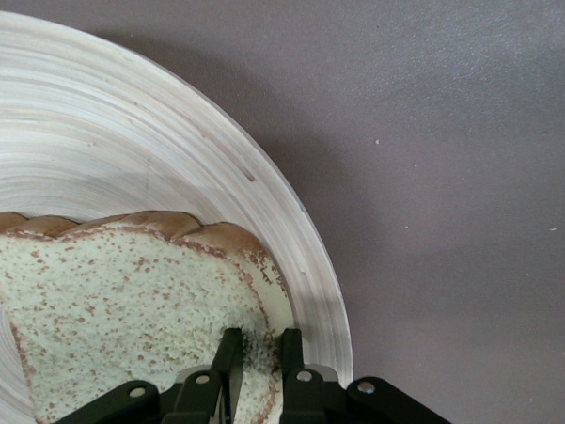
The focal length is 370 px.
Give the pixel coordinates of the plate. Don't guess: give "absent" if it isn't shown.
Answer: (124, 131)
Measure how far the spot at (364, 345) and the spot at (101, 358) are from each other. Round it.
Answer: 13 cm
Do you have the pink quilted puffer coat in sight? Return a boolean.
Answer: false
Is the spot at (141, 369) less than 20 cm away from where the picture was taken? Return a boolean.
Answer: true
